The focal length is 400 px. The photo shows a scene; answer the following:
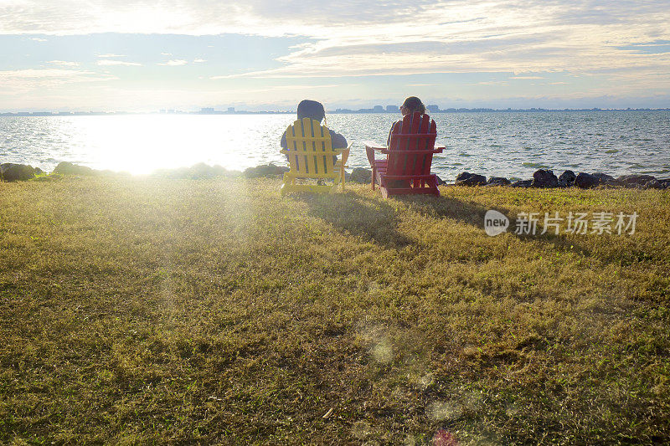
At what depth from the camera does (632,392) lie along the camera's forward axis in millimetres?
2840

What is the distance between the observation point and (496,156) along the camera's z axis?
95.9 ft

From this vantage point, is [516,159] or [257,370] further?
[516,159]

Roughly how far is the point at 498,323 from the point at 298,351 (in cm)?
185

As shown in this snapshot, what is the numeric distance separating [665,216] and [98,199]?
34.2 feet

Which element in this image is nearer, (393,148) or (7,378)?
(7,378)

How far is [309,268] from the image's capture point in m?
4.96

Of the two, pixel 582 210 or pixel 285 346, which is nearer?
pixel 285 346

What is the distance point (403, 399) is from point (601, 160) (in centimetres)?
2867

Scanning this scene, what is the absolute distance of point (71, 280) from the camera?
15.5 feet

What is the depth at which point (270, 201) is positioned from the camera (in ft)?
27.7

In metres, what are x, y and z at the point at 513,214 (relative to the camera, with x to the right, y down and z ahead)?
(3.11, -0.15, 7.01)

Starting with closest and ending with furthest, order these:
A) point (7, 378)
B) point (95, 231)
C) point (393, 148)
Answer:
1. point (7, 378)
2. point (95, 231)
3. point (393, 148)

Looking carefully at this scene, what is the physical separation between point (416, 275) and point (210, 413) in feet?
8.78

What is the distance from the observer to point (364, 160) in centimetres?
2889

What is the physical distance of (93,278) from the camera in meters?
4.79

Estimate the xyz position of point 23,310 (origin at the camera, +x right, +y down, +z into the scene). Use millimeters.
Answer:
(-3169, 885, 4094)

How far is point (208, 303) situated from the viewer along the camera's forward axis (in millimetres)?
4234

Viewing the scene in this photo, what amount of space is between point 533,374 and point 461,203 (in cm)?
520

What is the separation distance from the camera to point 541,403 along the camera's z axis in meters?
2.81

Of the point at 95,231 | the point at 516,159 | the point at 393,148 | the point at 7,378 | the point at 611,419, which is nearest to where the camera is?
the point at 611,419

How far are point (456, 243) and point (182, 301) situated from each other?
142 inches

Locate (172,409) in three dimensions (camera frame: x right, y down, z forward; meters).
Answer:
(-1.15, 1.33, 2.87)
